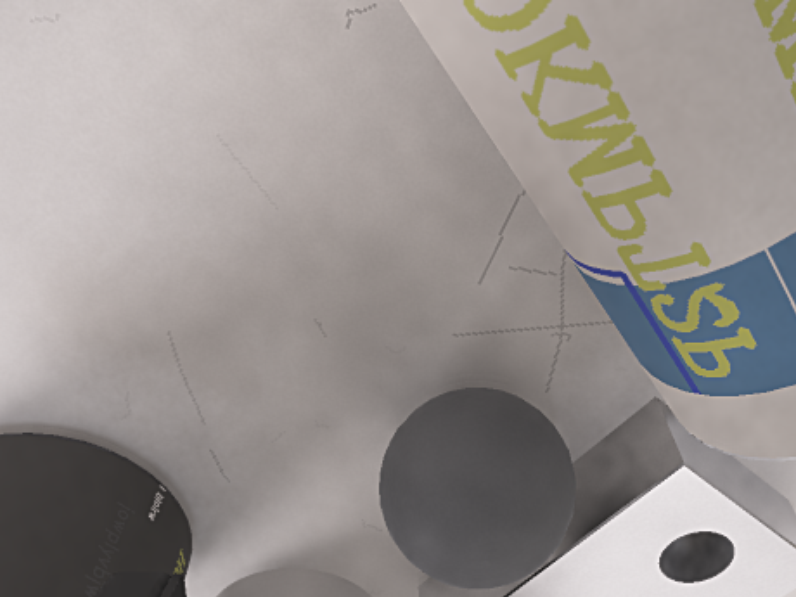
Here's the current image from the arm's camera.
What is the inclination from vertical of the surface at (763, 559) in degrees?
~90 deg
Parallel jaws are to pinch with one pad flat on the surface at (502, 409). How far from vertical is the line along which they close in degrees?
~86 deg
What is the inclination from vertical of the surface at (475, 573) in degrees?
~78 deg
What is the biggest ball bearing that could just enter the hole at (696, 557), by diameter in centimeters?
~1.8 cm
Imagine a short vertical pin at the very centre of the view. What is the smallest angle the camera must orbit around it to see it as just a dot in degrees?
~31 deg
